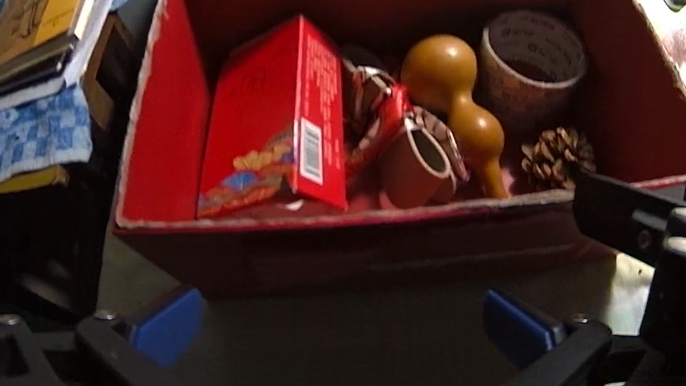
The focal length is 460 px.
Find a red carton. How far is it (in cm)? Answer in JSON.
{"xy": [272, 117], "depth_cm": 27.4}
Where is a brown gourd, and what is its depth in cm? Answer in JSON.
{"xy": [455, 93], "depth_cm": 30.9}
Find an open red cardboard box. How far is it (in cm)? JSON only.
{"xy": [162, 93], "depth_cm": 24.0}
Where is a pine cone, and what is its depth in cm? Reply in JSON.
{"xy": [558, 157], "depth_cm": 29.2}
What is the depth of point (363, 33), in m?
0.34
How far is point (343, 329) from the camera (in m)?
0.28
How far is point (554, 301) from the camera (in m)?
0.28
